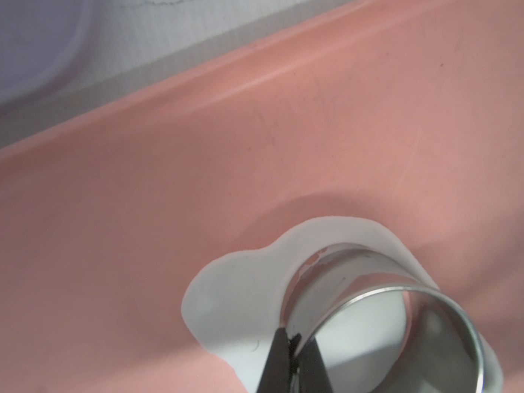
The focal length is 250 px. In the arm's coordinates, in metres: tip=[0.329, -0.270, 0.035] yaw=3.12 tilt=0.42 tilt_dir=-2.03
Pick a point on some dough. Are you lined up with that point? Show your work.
Dough: at (233, 292)
Going straight down, the gripper lands at: (269, 302)
Error right in the picture ≈ -0.015 m
Error up in the picture ≈ 0.006 m
Picture right, in the arm's axes = (cos(yaw), sin(yaw)) = (cos(3.12), sin(3.12)) = (-1.000, 0.022)
Picture up, in the arm's axes = (-sin(yaw), cos(yaw)) = (-0.022, -1.000)
Move = error right * picture right + error up * picture up = -0.015 * (-1.000, 0.022) + 0.006 * (-0.022, -1.000) = (0.015, -0.006) m
New position = tip + move = (0.329, -0.270) + (0.015, -0.006) = (0.344, -0.276) m
Length of the move = sqrt(0.015^2 + (-0.006)^2) = 0.016 m
Lined up (within 0.02 m)? 0.016 < 0.02, so yes
